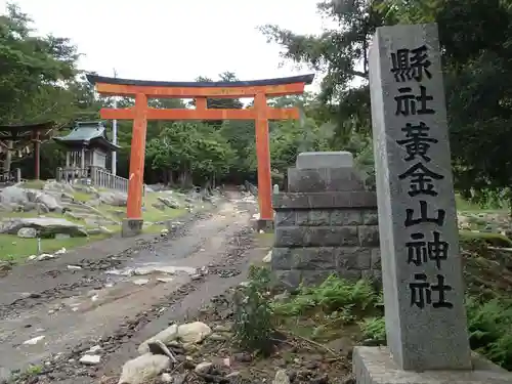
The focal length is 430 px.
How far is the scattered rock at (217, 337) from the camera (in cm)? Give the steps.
Edge pixels: (208, 336), (226, 339)
Real size ~ 16.8 cm
Apparent size = sqrt((226 - 208)**2 + (339 - 336)**2) = 18 px
Depth = focal length * real size / apparent size = 430 * 16.8 / 18 = 401.3 cm
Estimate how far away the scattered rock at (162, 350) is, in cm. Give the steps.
Edge pixels: (148, 347), (177, 360)
Real size ~ 28.1 cm
Apparent size = sqrt((177 - 148)**2 + (360 - 347)**2) = 32 px
Depth = focal length * real size / apparent size = 430 * 28.1 / 32 = 377.6 cm
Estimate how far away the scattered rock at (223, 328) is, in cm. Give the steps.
Edge pixels: (212, 328), (231, 329)
Real size ~ 18.7 cm
Apparent size = sqrt((231 - 212)**2 + (329 - 328)**2) = 19 px
Depth = focal length * real size / apparent size = 430 * 18.7 / 19 = 423.2 cm
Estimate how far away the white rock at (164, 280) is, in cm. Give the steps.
Edge pixels: (156, 279), (173, 279)
Real size ~ 28.9 cm
Apparent size = 173 - 156 = 17 px
Depth = focal length * real size / apparent size = 430 * 28.9 / 17 = 731.0 cm
